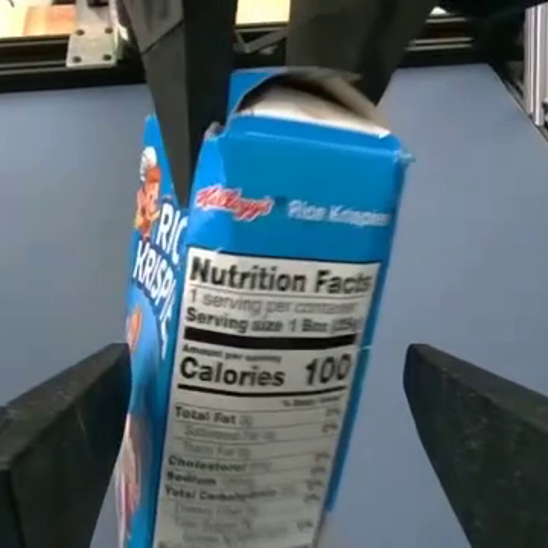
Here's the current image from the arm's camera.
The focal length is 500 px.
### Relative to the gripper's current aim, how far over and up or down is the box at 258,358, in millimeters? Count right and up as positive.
[-4, 14]

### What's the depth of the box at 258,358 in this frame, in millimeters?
84

